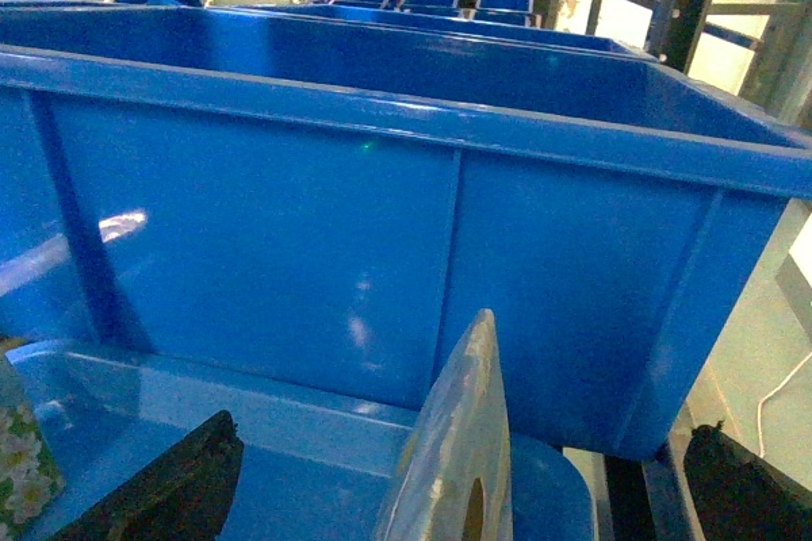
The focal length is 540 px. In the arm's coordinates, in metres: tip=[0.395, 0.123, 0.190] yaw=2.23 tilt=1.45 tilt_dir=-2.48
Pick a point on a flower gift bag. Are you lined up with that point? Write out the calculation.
Flower gift bag: at (16, 479)
Going straight down, the gripper lands at: (461, 428)
Gap right in the image ≈ -0.184 m
Gap up in the image ≈ 0.072 m, ignoring height (the point only appears below the landing spot because of the viewpoint)
Image right, in the arm's axes = (cos(yaw), sin(yaw)) = (cos(2.23), sin(2.23)) = (-0.612, 0.790)
Image up, in the arm's axes = (-sin(yaw), cos(yaw)) = (-0.790, -0.612)
Move = gap right * image right + gap up * image up = -0.184 * (-0.612, 0.790) + 0.072 * (-0.790, -0.612) = (0.056, -0.189) m
Goal = tip + move = (0.395, 0.123) + (0.056, -0.189) = (0.451, -0.066) m
Distance to move = sqrt(0.056^2 + (-0.189)^2) = 0.197 m
Lined up (within 0.02 m)? 0.197 >= 0.02, so no
